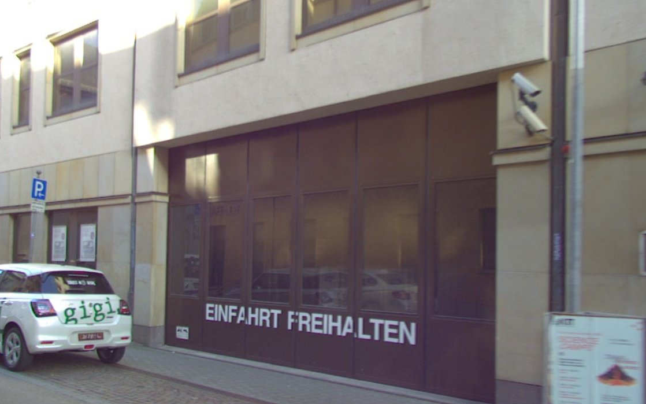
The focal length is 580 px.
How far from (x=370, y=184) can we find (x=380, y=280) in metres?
1.45

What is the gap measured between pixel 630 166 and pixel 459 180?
2183 millimetres

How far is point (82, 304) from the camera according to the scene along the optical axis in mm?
7775

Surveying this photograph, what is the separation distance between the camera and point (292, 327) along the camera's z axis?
9.63 metres

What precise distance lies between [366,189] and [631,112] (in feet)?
12.1

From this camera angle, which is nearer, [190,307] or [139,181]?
[190,307]

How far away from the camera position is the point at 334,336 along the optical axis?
29.9 feet

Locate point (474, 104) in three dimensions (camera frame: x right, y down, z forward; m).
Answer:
(2.01, -1.26, 8.09)

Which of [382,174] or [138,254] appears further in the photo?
[138,254]

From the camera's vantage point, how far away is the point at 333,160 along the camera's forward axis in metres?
9.35

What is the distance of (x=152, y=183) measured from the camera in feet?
38.6

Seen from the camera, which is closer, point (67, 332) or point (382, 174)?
point (67, 332)

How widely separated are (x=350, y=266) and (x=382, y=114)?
2.32m

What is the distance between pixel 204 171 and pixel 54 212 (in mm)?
5163

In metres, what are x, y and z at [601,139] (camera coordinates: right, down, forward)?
(2.97, -0.64, 6.59)

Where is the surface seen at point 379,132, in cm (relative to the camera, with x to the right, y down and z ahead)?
(84, -102, 895)

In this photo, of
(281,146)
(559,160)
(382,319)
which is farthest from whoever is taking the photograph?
(281,146)

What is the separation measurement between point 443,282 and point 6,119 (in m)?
13.2

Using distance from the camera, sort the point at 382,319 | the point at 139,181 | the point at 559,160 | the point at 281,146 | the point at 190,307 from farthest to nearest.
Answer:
the point at 139,181 → the point at 190,307 → the point at 281,146 → the point at 382,319 → the point at 559,160

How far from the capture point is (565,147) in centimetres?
692

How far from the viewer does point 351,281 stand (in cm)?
916

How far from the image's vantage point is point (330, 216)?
9.36 m

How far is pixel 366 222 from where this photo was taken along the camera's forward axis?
894cm
